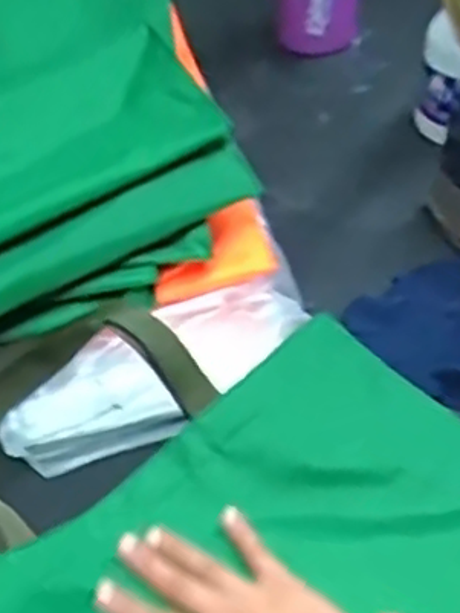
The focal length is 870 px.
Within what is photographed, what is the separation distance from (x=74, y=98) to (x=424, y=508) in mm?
336

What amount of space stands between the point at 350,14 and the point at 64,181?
41.7cm

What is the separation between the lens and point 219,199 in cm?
61.7

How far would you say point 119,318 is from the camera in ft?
1.77

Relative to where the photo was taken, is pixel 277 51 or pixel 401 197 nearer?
pixel 401 197

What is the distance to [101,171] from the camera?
57.7 cm

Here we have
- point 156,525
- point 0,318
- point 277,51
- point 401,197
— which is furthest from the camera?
point 277,51

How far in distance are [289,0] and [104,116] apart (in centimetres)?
38.5

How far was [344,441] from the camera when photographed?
550 mm

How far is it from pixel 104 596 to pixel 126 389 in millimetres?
158

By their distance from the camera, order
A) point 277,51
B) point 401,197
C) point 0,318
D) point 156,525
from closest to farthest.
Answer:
point 156,525 → point 0,318 → point 401,197 → point 277,51

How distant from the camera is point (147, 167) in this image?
23.24 inches

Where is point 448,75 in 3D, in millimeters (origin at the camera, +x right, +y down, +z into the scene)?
(173, -182, 752)

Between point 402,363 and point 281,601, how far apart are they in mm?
193

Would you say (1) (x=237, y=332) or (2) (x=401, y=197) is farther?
(2) (x=401, y=197)

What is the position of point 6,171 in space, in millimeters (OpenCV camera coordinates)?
(-140, -83, 552)

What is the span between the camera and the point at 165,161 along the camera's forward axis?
0.60 metres

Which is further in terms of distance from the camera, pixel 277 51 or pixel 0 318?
pixel 277 51

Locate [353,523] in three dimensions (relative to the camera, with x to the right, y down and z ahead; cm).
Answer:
(7.6, 13.4, 53.3)

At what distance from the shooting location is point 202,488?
53.9cm

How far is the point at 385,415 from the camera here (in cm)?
56.2

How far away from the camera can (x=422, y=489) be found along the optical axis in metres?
0.54

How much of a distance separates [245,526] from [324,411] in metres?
0.09
